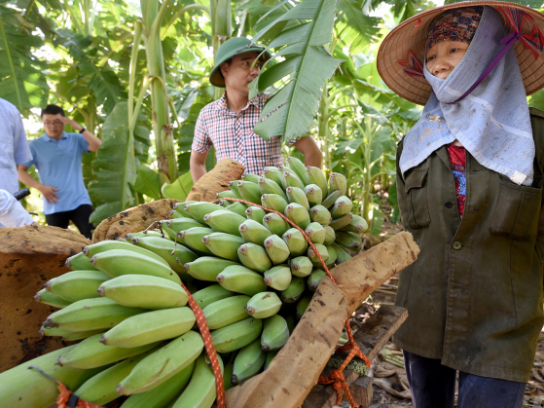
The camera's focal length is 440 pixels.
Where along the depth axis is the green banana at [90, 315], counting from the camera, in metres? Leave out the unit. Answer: 0.522
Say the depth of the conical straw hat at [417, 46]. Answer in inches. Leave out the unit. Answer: 43.0
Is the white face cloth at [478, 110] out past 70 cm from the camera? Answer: Yep
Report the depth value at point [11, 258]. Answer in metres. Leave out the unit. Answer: 0.594
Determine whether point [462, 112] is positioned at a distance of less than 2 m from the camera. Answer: Yep
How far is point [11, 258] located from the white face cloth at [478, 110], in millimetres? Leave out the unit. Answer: 848
